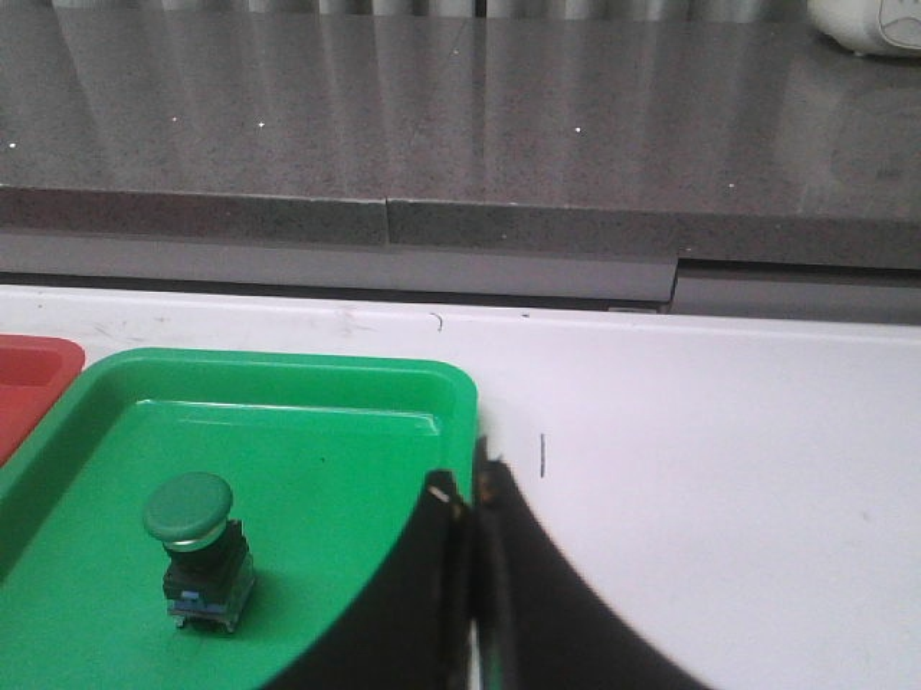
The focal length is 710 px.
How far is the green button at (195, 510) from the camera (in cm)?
31.5
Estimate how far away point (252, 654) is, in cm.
33.4
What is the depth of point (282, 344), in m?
0.547
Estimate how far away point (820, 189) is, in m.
0.548
